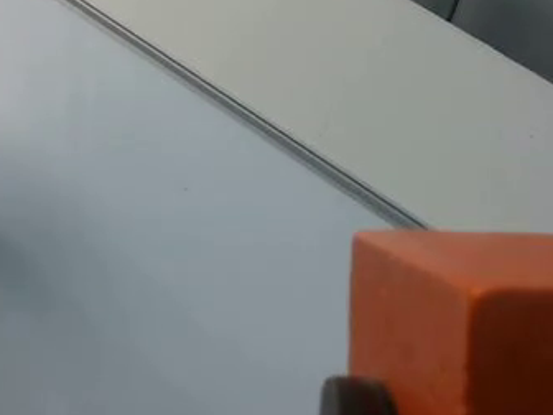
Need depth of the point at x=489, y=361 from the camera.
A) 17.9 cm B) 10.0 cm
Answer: B
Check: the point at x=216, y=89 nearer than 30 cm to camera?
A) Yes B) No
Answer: B
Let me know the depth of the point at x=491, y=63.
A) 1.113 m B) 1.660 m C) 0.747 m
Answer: C
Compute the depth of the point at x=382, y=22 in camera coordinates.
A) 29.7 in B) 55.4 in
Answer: A
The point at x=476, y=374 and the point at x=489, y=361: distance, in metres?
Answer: 0.002 m
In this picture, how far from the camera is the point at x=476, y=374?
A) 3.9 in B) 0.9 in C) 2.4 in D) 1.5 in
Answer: A
